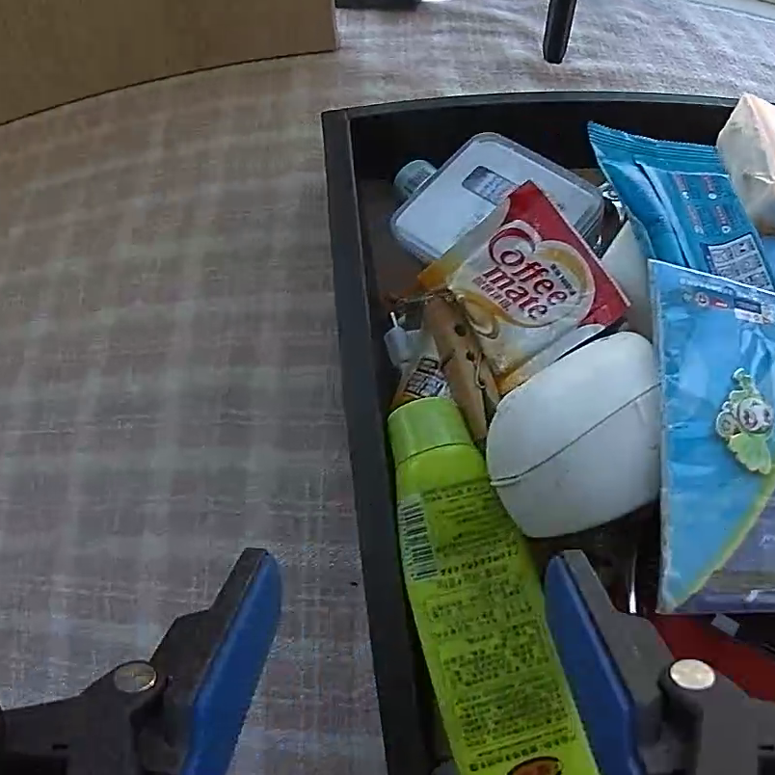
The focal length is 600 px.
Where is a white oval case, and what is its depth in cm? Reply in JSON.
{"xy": [579, 445], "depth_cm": 15.5}
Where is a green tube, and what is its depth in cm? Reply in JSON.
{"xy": [488, 633], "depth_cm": 16.7}
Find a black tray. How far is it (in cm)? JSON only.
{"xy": [358, 383], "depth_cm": 20.3}
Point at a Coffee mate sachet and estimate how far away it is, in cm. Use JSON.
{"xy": [531, 291], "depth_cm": 20.2}
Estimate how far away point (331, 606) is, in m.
0.219
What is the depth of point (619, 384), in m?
0.157
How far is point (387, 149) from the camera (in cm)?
26.8
